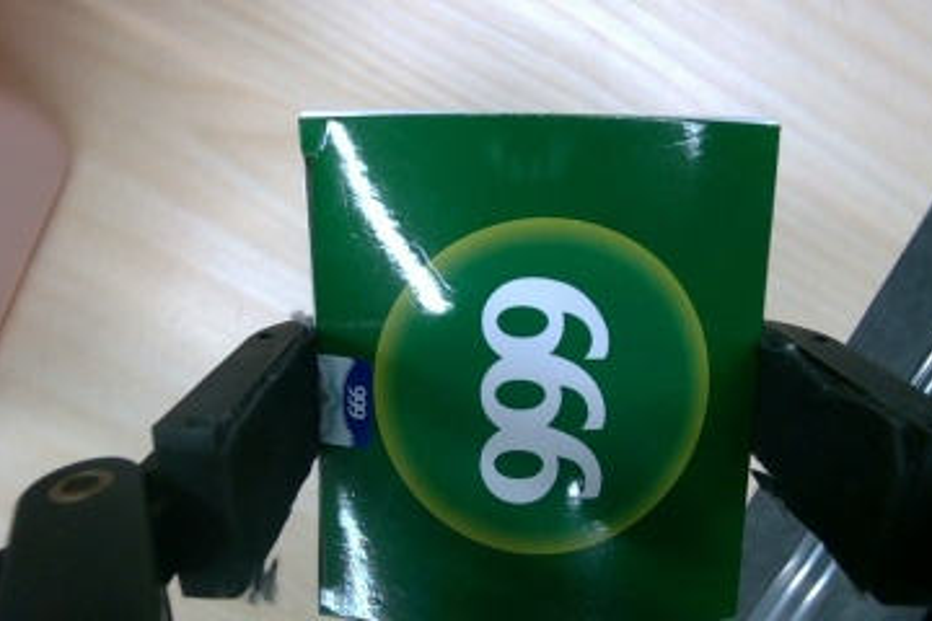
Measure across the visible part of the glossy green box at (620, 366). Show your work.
Actual size ~ 6.1 cm
Endpoints: (374, 366), (754, 366)
Apparent size = 754 - 374 = 380 px
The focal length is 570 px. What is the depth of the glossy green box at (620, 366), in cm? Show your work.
Distance from the camera = focal length * actual size / apparent size = 570 * 6.1 / 380 = 9.2 cm
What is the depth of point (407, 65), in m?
0.24
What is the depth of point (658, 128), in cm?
8.3
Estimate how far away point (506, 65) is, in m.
0.24
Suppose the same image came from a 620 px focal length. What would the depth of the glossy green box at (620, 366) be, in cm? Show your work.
Distance from the camera = focal length * actual size / apparent size = 620 * 6.1 / 380 = 10.0 cm
